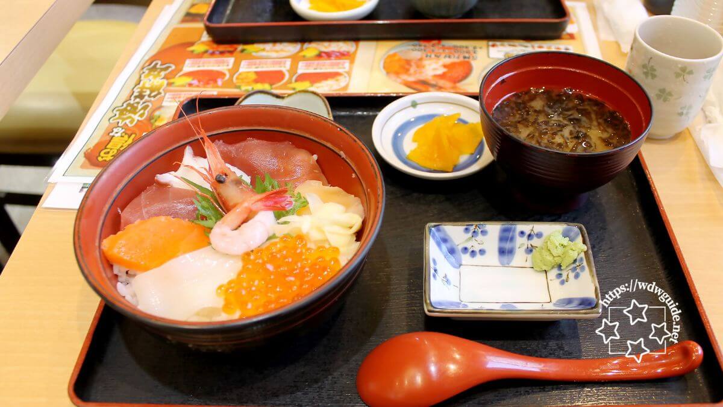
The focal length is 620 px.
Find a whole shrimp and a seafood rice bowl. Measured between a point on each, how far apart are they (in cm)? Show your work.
Whole shrimp: at (238, 204), depth ≈ 35.6 cm
Seafood rice bowl: at (234, 226), depth ≈ 34.9 cm
Difference across the image ≈ 1.2 cm
Depth difference = 35.6 - 34.9 = 0.7 cm
Total distance = √(difference across the image² + depth difference²) = √(1.2² + 0.7²) = 1.4 cm
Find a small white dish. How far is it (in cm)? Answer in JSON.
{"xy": [505, 274], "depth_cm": 37.9}
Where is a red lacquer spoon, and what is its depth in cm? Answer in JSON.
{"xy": [484, 364], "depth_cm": 32.3}
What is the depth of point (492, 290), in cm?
37.1
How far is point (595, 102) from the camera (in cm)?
42.8
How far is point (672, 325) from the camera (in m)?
0.355
